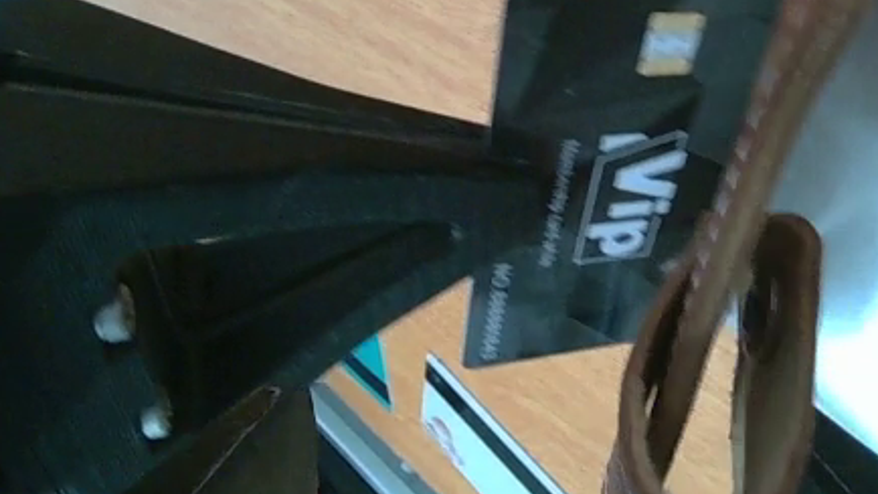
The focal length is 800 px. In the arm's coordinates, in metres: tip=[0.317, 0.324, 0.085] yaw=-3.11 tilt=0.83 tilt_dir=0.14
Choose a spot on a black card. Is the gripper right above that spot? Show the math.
Black card: at (626, 81)
Going straight down, the gripper lands at: (830, 196)
Error right in the picture ≈ -0.023 m
Error up in the picture ≈ 0.024 m
Picture right, in the arm's axes = (cos(yaw), sin(yaw)) = (cos(-3.11), sin(-3.11)) = (-1.000, -0.032)
Picture up, in the arm's axes = (-sin(yaw), cos(yaw)) = (0.032, -1.000)
Move = error right × picture right + error up × picture up = -0.023 × (-1.000, -0.032) + 0.024 × (0.032, -1.000) = (0.024, -0.023) m
New position = tip + move = (0.317, 0.324) + (0.024, -0.023) = (0.341, 0.301) m
Distance to move = √(0.024² + (-0.023)²) = 0.033 m
Lined up (within 0.02 m)? 0.033 ≥ 0.02, so no
